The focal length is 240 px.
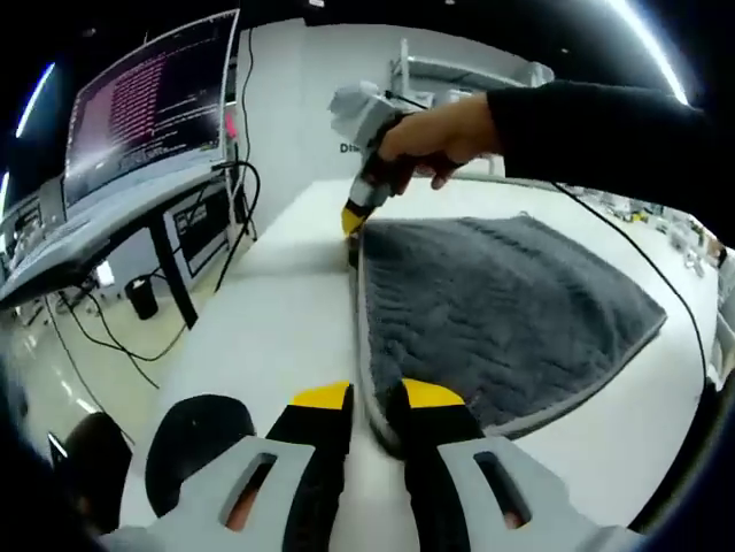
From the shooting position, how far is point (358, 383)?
131 mm

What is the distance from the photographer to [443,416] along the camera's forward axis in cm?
7.7

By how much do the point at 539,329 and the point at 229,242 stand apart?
109.67 inches

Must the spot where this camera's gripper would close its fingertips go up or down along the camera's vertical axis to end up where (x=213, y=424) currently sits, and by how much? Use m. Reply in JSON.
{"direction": "down", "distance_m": 0.023}

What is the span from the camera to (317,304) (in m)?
0.205

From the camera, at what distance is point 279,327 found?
17.8 cm

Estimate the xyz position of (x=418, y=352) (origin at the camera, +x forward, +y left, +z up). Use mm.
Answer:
(143, -29, -48)

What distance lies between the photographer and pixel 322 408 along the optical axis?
0.082 m

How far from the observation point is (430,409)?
0.270 feet

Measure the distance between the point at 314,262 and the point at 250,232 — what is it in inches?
102.99

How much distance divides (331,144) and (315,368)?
2.714 meters

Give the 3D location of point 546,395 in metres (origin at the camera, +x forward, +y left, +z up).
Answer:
(0.102, -0.101, -0.070)

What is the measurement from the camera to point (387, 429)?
9.7cm

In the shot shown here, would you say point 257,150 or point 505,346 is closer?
point 505,346

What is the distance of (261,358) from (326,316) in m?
0.062

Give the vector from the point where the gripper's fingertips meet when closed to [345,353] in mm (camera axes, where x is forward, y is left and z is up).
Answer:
(30, 15, -1)

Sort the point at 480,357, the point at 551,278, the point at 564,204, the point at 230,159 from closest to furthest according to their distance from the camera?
the point at 480,357 < the point at 551,278 < the point at 564,204 < the point at 230,159

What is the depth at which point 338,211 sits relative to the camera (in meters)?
0.501

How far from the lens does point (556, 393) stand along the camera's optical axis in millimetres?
101

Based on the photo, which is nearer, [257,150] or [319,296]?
[319,296]

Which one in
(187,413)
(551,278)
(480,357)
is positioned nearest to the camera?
(187,413)

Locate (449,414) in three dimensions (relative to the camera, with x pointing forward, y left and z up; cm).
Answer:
(7.8, -2.9, -5.3)

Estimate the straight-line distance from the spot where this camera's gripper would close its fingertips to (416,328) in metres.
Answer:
0.053

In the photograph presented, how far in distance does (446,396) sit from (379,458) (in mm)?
44

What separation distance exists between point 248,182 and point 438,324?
2.739 meters

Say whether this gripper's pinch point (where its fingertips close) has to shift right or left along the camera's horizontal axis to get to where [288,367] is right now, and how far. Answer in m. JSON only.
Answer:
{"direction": "left", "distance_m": 0.051}

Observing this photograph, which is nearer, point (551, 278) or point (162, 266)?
point (551, 278)
